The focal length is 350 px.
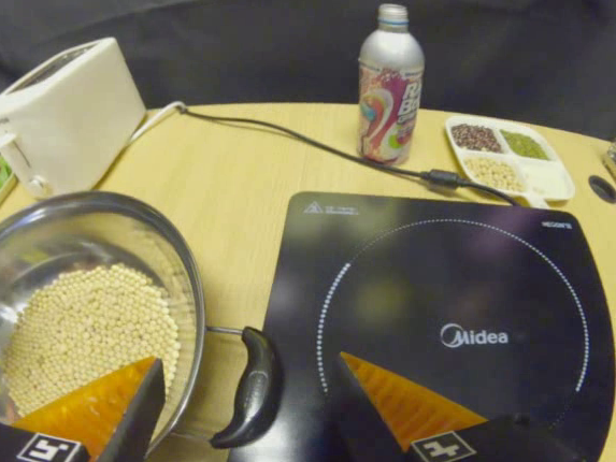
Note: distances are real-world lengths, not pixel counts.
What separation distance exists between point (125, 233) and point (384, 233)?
204mm

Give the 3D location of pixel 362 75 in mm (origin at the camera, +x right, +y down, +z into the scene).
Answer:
(65, -183, 333)

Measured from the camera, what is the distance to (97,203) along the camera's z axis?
23.8 cm

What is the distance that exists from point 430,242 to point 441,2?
0.473 m

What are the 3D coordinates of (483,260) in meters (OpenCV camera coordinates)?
(0.137, 0.025, 0.245)

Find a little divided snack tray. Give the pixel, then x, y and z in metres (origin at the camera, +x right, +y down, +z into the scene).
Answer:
[510, 156], at (0.266, -0.105, 0.386)

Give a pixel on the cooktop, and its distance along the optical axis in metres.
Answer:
(463, 288), 0.231 metres

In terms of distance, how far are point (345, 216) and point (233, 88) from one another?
44.9 centimetres

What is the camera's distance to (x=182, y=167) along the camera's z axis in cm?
41.0

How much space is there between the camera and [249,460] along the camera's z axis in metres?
0.158

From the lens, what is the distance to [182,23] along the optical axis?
0.479 metres

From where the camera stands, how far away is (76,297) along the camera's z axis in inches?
9.56

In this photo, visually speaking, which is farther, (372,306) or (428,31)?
(428,31)

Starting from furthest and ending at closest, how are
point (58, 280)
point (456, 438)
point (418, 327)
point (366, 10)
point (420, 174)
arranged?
point (366, 10)
point (420, 174)
point (58, 280)
point (418, 327)
point (456, 438)

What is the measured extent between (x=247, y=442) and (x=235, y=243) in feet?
0.672

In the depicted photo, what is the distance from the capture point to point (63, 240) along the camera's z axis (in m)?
0.249

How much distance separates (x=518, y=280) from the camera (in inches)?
9.03

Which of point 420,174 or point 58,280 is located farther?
point 420,174

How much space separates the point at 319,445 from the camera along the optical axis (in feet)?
0.540

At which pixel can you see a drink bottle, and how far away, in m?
[389, 101], 0.330 m
